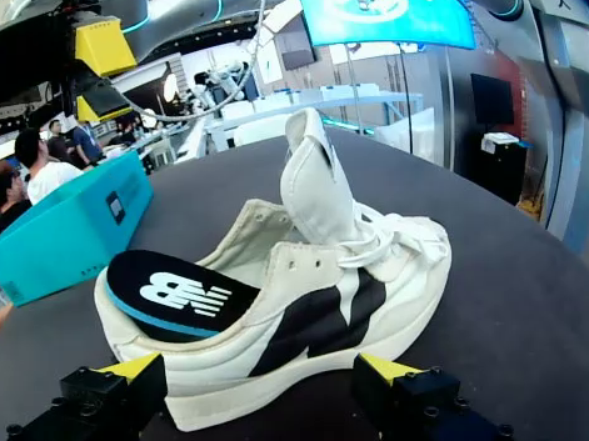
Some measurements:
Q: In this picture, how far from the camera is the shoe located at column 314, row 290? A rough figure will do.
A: I'd say 134 mm.
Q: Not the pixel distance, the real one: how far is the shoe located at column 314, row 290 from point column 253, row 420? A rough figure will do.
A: Roughly 108 mm in a straight line.
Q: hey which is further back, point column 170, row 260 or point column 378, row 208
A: Point column 378, row 208 sits farther back.
